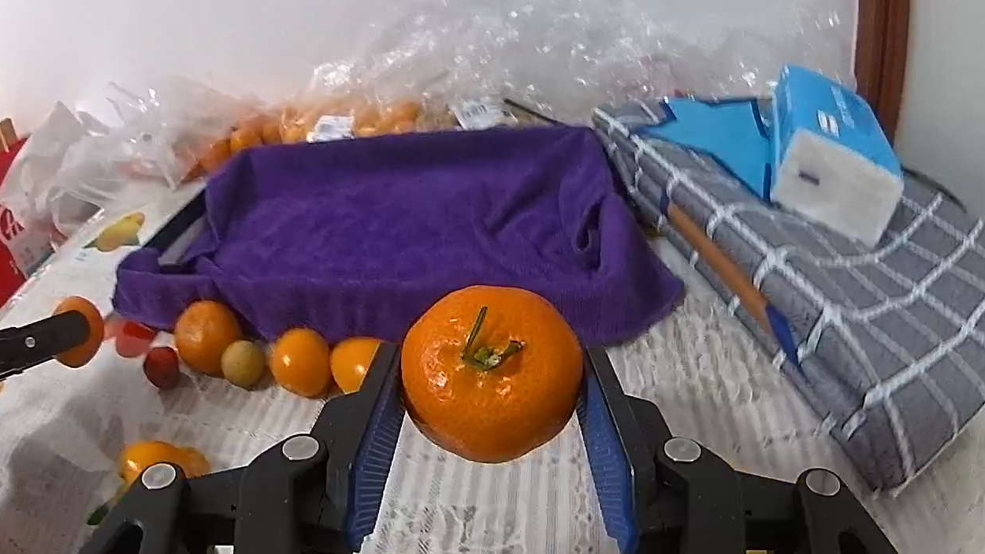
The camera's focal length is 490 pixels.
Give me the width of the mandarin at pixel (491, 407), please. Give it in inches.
1.6 in
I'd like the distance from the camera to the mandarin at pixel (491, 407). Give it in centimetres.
9.3 cm
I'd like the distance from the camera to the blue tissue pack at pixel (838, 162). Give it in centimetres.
23.8 cm
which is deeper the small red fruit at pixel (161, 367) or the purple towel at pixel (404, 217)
the purple towel
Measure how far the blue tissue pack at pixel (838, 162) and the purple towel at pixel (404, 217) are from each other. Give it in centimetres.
29.7 cm
